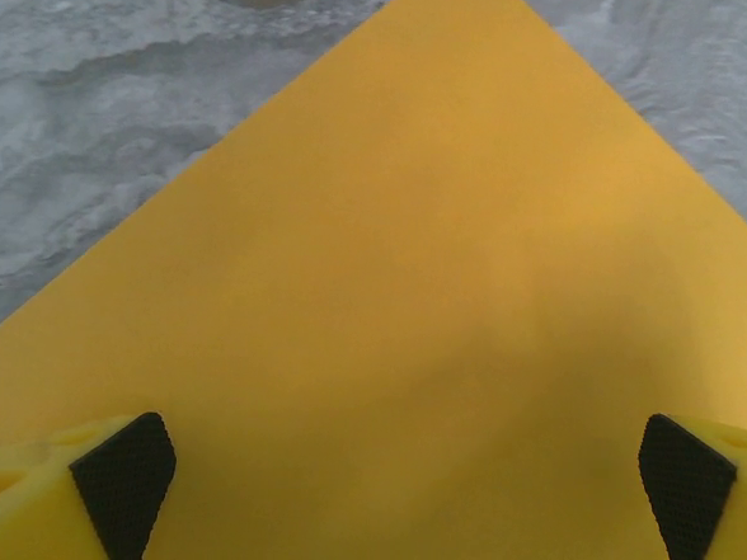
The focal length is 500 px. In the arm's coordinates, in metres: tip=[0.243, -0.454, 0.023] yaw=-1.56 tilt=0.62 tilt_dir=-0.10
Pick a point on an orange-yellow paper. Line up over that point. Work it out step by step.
Orange-yellow paper: pixel (408, 315)
Spot straight below the gripper: (401, 438)
Offset right in the image ≈ 0.001 m
Offset up in the image ≈ 0.024 m
Image right, in the arm's axes = (cos(yaw), sin(yaw)) = (cos(-1.56), sin(-1.56)) = (0.011, -1.000)
Image up, in the arm's axes = (-sin(yaw), cos(yaw)) = (1.000, 0.011)
Move = offset right × image right + offset up × image up = 0.001 × (0.011, -1.000) + 0.024 × (1.000, 0.011) = (0.024, -0.001) m
New position = tip + move = (0.243, -0.454) + (0.024, -0.001) = (0.267, -0.455) m
Distance to move = √(0.024² + (-0.001)²) = 0.024 m
Already lined up (within 0.02 m)? 0.024 ≥ 0.02, so no
